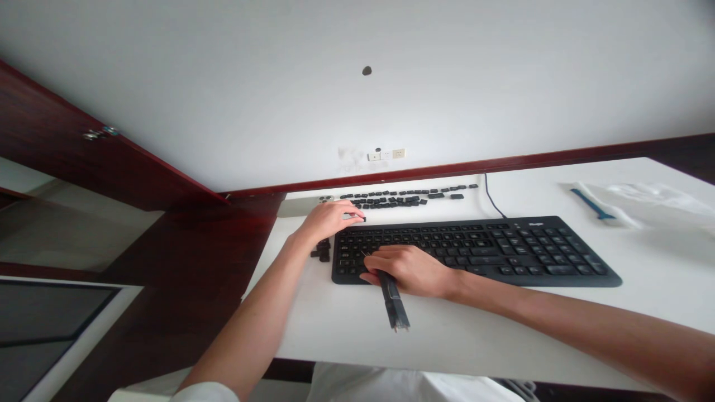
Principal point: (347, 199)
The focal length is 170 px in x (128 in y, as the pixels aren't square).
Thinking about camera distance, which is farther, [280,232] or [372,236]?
[280,232]

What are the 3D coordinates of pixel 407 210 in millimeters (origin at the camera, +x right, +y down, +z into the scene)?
(140, 33, 403)

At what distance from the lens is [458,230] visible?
340 mm

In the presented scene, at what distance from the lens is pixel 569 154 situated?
1204 millimetres

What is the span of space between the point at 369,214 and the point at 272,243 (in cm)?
25.9

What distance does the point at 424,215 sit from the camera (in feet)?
1.238

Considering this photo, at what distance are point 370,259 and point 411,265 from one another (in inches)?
2.44

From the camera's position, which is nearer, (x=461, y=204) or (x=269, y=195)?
(x=461, y=204)

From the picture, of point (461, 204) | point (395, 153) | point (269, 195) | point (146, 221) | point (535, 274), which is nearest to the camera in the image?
point (535, 274)

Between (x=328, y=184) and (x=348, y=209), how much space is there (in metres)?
1.313

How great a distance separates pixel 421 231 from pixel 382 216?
9.1 centimetres

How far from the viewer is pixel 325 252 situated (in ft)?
1.205

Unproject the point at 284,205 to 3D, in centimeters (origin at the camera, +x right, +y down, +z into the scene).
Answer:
(-18.5, 2.0, 50.4)

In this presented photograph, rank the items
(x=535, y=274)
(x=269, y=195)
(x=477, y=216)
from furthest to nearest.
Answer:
(x=269, y=195) → (x=477, y=216) → (x=535, y=274)

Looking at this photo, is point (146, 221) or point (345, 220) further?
point (146, 221)

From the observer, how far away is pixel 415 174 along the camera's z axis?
1.442 m

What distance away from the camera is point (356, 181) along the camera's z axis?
161.7 cm

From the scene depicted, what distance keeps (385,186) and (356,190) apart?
3.16 inches

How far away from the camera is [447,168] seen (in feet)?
4.287

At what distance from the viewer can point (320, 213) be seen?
13.13 inches

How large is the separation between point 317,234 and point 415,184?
309 mm

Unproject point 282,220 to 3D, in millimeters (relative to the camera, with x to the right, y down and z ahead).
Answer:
(-180, 76, 478)

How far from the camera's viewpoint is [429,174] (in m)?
1.412
